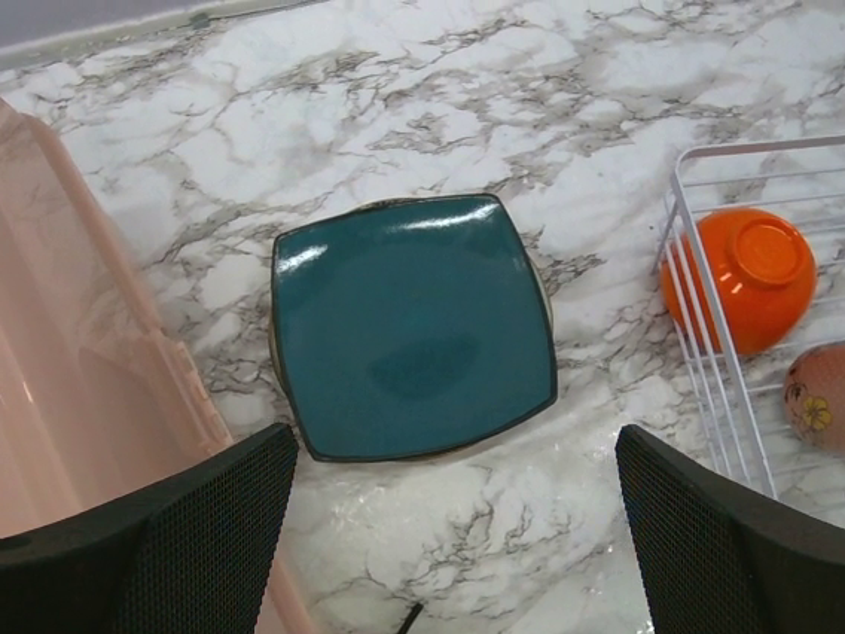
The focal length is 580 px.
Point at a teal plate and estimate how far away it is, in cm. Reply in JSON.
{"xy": [414, 350], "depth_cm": 40.4}
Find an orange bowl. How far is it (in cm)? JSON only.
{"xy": [762, 261], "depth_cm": 38.8}
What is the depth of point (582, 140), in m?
0.507
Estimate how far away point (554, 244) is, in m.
0.475
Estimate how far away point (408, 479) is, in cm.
41.3
